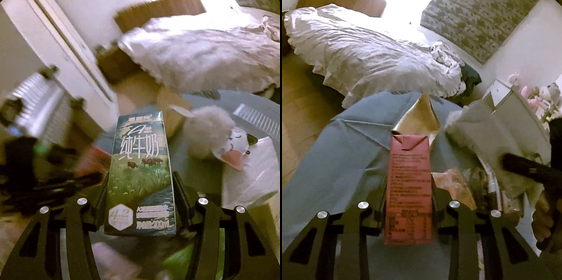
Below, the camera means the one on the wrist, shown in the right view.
Q1. Tell me the distance between the camera and the white dresser at 517,112.
A1. roughly 66.1 centimeters

Q2. Find the depth of the red drink carton at 409,175.
A2. roughly 9.7 centimeters

Q3. Calculate the distance from the brown paper bag at 419,117 to the white dresser at 517,112.
A3. roughly 73.7 centimeters

Q4. Which has the lower depth value, the grey-blue cloth at 340,157 or the brown paper bag at 419,117?
A4. the grey-blue cloth

Q5. If I'm looking through this camera, how far away is point 395,207?
A5. roughly 8.3 centimeters

Q6. Say the depth of point 306,82.
A6. roughly 76.2 centimeters

